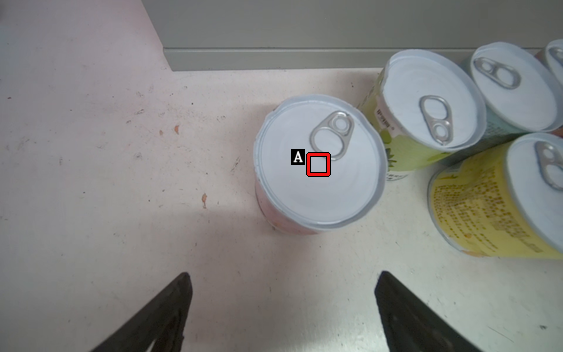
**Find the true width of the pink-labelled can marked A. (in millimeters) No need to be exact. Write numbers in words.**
seventy-five millimetres

